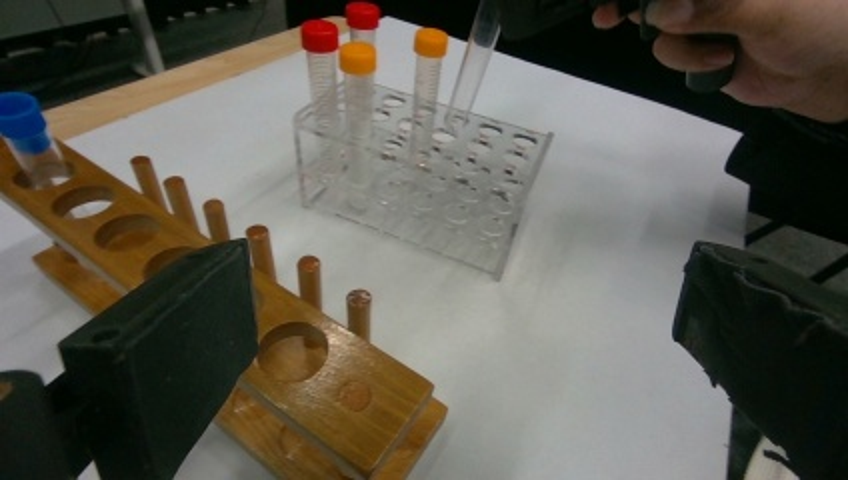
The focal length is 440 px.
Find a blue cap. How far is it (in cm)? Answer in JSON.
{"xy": [23, 119], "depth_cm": 16.3}
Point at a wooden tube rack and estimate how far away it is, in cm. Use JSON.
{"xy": [335, 415], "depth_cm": 12.9}
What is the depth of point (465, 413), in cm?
22.3
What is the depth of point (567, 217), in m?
0.346
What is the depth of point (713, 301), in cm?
7.7
